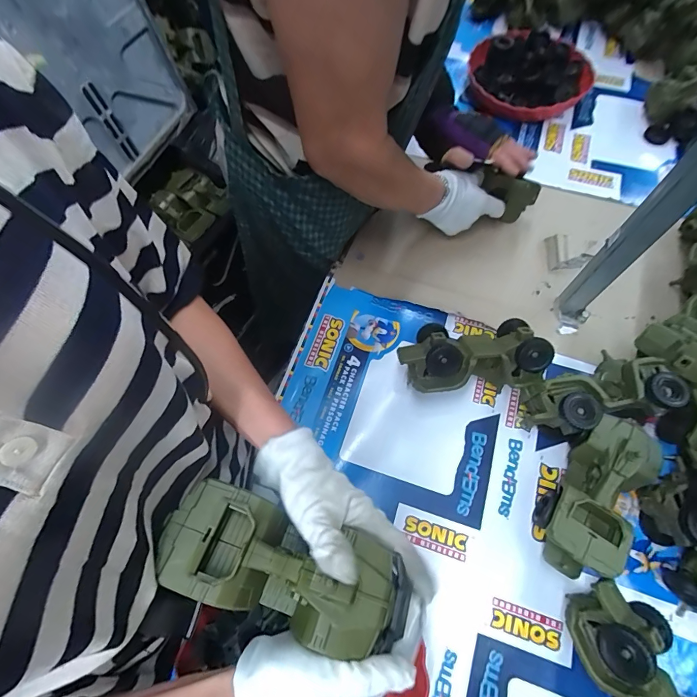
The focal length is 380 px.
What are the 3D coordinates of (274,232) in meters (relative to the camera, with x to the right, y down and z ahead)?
(-0.114, -0.177, 0.588)

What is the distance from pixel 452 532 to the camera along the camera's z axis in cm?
47.3

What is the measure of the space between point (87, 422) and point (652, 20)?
1198 millimetres

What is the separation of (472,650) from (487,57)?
3.429 feet

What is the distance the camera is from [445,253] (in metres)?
0.646

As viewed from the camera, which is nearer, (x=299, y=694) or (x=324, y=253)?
(x=299, y=694)

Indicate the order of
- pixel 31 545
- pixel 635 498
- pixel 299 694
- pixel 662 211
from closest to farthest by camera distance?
pixel 31 545 < pixel 299 694 < pixel 662 211 < pixel 635 498

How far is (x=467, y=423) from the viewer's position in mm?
527

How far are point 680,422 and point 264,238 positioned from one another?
63.1 centimetres

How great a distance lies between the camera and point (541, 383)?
473 mm

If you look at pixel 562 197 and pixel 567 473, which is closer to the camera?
pixel 567 473

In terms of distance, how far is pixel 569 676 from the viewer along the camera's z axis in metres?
0.412

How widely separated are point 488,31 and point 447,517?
1.055 meters

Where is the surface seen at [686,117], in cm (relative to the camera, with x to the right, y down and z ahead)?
(62.3, -42.6, 70.8)

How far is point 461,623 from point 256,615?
0.229 metres

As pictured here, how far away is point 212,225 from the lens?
0.769m

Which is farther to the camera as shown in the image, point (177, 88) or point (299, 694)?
point (177, 88)

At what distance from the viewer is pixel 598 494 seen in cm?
43.8

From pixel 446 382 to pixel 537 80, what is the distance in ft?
2.239

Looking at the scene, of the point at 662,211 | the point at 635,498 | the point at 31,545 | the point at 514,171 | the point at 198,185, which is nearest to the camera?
the point at 31,545

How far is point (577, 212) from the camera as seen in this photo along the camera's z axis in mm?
662

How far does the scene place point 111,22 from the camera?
610mm

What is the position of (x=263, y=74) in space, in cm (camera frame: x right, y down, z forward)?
(-8.1, -26.1, 36.6)
